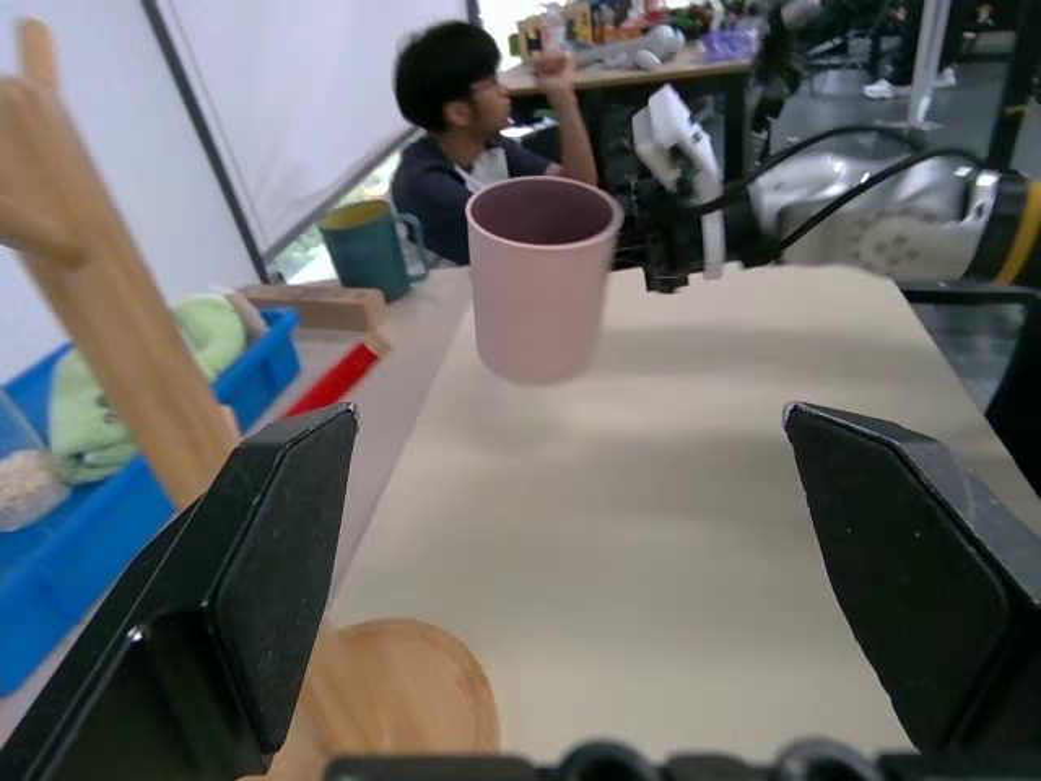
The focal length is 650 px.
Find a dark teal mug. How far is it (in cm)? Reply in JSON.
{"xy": [360, 231], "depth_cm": 70.0}
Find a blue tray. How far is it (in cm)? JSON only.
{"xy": [62, 560], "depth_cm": 38.6}
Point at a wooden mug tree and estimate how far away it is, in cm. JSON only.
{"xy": [366, 706], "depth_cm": 28.0}
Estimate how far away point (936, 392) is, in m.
0.42
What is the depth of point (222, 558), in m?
0.06
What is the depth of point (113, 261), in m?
0.17
